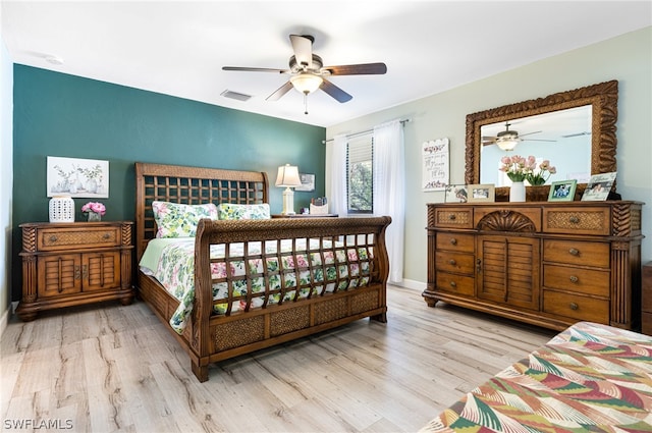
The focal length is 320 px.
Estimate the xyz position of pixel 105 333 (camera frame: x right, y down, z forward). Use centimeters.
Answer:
(-191, 102, 281)

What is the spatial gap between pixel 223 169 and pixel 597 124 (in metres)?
4.24

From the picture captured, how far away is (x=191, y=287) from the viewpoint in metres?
2.09

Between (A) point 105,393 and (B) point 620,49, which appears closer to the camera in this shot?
(A) point 105,393

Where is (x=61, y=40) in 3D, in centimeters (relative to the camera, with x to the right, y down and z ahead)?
(-231, -154, 283)

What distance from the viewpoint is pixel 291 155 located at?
544cm

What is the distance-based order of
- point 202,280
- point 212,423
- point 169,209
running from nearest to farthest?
point 212,423 → point 202,280 → point 169,209

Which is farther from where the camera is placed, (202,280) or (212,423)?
(202,280)

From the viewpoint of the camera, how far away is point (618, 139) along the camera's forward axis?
2.75m

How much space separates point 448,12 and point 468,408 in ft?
8.61

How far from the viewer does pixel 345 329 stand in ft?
9.61

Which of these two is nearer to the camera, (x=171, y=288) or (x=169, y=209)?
(x=171, y=288)

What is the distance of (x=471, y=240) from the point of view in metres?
3.30

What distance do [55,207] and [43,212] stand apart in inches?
13.9

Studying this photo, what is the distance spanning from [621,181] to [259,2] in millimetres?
3235

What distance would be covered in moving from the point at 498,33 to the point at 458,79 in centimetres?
101

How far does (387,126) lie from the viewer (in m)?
4.62

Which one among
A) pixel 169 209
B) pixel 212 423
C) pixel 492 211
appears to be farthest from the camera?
pixel 169 209

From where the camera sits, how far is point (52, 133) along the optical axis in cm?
350

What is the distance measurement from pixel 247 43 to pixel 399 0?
136cm

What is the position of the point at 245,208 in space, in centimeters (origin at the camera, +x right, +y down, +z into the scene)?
(-107, -11, 430)

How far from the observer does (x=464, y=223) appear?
3.35 meters

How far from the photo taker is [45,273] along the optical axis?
313 centimetres
